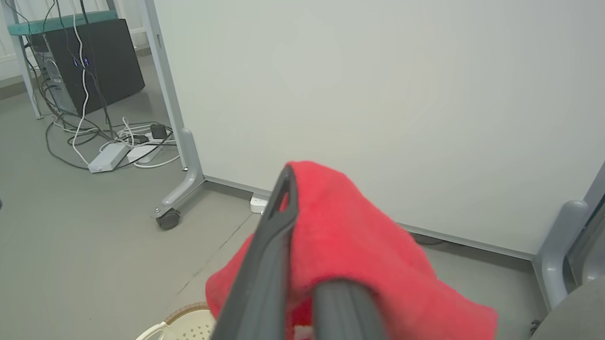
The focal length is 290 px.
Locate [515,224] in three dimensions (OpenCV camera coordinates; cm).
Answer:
(45.5, 11.6, 61.0)

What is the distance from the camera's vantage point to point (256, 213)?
0.885m

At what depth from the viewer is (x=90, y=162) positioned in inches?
46.36

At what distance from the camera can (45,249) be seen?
0.794 m

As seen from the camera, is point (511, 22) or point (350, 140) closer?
point (511, 22)

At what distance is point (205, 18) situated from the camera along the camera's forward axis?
2.093 ft

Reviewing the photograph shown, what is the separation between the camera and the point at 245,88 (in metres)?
0.696

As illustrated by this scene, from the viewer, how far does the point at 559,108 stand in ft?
1.540

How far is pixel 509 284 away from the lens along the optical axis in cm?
66.3

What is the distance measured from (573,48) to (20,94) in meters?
2.979

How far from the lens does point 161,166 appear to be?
3.721ft

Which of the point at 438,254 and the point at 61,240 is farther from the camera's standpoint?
the point at 61,240

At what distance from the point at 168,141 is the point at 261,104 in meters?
0.757

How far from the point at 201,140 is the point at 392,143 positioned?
54.8 centimetres

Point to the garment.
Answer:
(363, 245)

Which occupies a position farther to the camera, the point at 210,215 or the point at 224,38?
the point at 210,215

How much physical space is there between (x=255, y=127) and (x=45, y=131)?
1414 mm

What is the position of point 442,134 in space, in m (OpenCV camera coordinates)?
(0.278, -0.071, 0.569)
